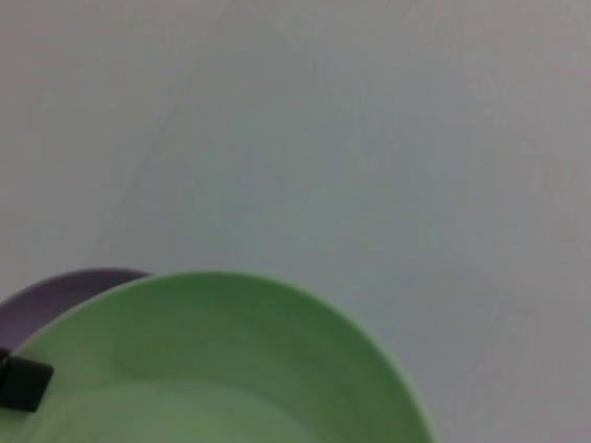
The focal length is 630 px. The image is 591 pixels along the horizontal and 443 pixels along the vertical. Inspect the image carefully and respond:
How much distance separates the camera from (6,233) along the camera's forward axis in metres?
0.649

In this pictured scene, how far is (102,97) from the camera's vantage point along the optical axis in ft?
2.221

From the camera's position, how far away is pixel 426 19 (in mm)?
625

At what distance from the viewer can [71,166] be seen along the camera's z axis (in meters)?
0.659

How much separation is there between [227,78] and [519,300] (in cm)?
35.9

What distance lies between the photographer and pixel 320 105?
62.3 cm

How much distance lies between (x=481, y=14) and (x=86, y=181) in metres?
0.427

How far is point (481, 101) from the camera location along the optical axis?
0.587m

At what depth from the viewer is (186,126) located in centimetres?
64.7

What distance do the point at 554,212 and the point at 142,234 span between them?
382 millimetres

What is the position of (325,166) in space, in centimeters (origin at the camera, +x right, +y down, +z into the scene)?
(2.8, -5.3, 60.3)

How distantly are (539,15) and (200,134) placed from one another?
0.350m

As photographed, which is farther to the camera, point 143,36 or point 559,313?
point 143,36

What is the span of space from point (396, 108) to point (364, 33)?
0.092 metres

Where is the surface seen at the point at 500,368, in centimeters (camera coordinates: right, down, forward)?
(16.9, 12.1, 51.6)

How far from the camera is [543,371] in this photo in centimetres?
50.9

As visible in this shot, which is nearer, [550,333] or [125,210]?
[550,333]

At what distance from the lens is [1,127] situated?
0.689 meters

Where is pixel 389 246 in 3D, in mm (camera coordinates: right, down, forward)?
(85, 23, 566)

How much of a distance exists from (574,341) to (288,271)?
0.248 meters
